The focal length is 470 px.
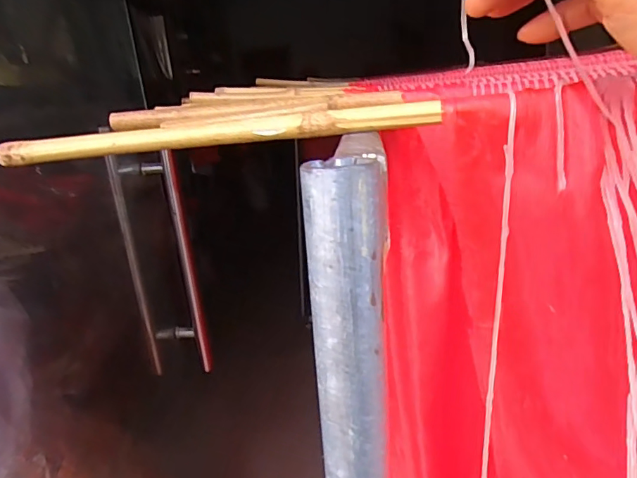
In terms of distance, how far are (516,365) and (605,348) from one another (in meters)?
0.045

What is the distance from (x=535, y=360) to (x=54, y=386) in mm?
1331

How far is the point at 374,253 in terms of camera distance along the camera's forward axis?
0.515 ft

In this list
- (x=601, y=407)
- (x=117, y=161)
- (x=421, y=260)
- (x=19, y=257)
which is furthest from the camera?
(x=19, y=257)

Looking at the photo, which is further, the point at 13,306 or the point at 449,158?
the point at 13,306

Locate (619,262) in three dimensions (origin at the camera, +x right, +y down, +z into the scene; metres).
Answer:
(0.146, 0.011, 0.237)

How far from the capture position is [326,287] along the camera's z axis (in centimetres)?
16.0

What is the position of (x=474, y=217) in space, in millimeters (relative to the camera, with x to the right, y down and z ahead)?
(80, -11, 245)

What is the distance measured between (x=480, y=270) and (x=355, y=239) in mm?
127

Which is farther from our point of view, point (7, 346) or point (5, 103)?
point (5, 103)

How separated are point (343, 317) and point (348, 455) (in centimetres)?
5.7

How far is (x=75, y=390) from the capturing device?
1.340 metres

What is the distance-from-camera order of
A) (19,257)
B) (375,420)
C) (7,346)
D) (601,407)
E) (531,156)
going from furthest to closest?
1. (19,257)
2. (7,346)
3. (601,407)
4. (531,156)
5. (375,420)

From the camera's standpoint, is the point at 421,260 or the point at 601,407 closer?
the point at 601,407

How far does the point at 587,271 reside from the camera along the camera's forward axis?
239mm

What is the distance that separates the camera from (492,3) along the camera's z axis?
22.7 centimetres

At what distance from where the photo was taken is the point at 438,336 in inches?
14.80

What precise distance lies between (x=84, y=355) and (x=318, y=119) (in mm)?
1390

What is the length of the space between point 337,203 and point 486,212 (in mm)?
125

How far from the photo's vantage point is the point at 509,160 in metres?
0.229

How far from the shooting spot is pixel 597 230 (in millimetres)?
232

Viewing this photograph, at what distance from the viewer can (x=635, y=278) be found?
0.242m

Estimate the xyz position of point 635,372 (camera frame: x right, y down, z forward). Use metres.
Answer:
(0.166, 0.070, 0.258)
